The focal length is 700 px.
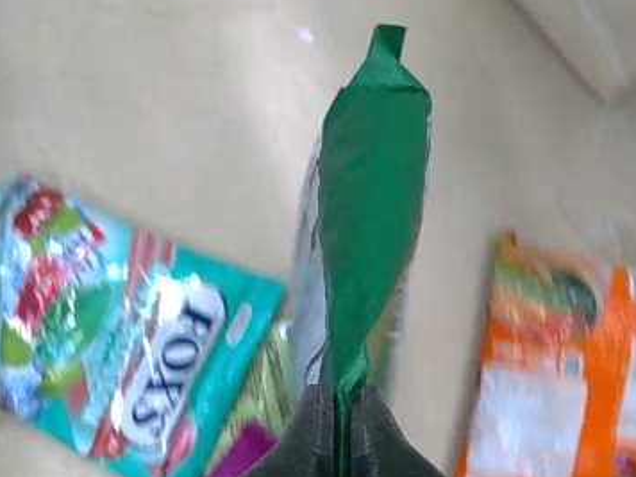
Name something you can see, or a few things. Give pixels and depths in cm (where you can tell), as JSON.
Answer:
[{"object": "green-white packet", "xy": [374, 190]}, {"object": "orange packet", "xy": [579, 395], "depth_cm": 37.8}]

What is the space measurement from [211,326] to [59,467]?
0.12 meters

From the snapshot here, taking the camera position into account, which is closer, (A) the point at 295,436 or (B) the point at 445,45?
(A) the point at 295,436

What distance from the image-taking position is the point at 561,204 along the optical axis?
42.4 cm

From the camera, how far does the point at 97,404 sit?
380mm

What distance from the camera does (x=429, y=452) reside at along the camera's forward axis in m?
0.41

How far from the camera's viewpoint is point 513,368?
38.8cm

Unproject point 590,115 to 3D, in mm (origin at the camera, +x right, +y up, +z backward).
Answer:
(166, 75, -431)

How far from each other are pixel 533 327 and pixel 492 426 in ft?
0.20

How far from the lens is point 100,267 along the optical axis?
1.267 ft

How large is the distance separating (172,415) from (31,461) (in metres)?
0.10

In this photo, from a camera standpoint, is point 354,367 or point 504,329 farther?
point 504,329

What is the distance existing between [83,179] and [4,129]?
0.05 meters

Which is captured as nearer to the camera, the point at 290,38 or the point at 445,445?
the point at 445,445

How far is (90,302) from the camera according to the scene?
0.38 metres

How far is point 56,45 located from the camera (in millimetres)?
430

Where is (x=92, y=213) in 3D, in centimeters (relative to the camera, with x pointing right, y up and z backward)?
(-12.5, 1.3, -39.7)

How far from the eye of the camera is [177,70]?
42.9 cm
